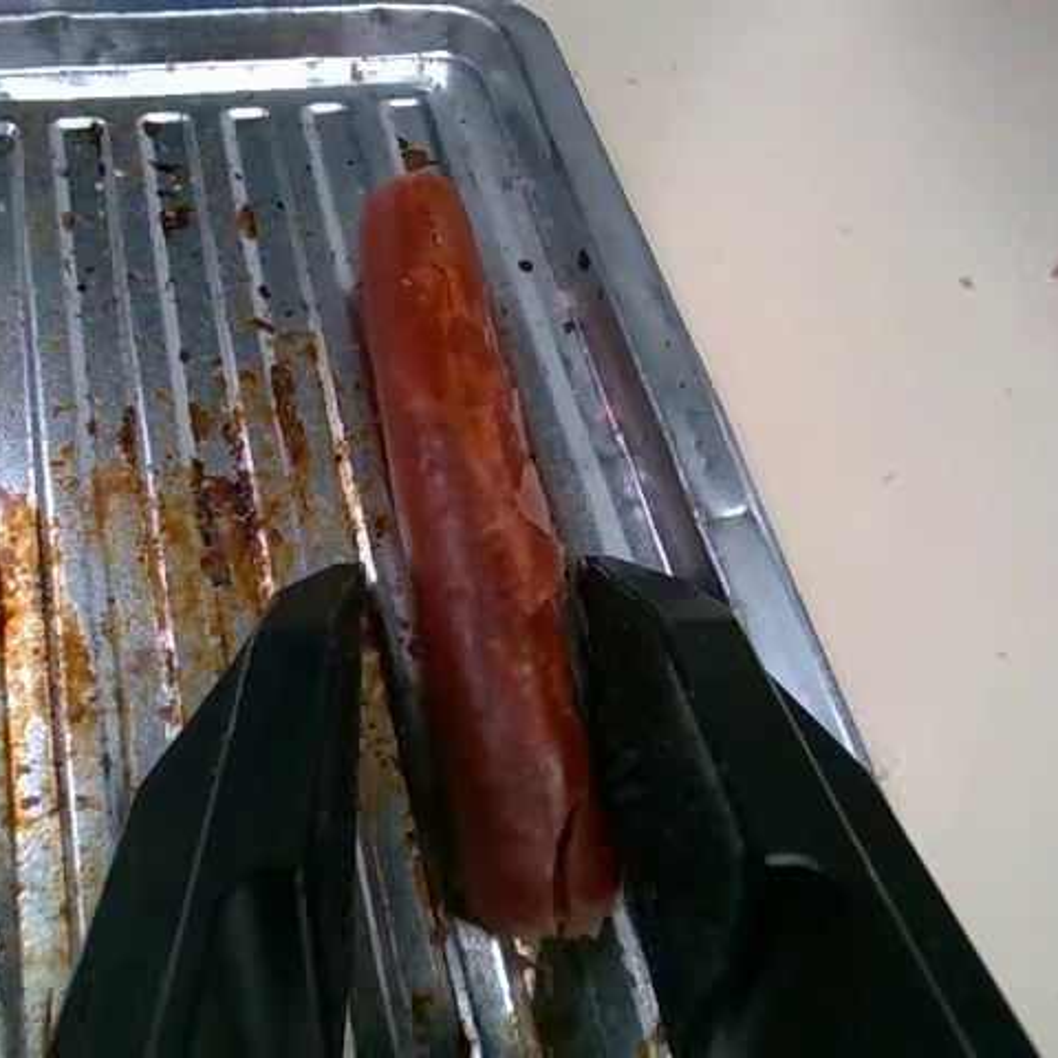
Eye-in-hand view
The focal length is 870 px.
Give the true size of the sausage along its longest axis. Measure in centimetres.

My estimate is 9.0 centimeters.

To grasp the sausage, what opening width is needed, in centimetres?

My estimate is 1.6 centimeters.

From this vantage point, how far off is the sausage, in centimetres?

The camera is 8.6 centimeters from the sausage.

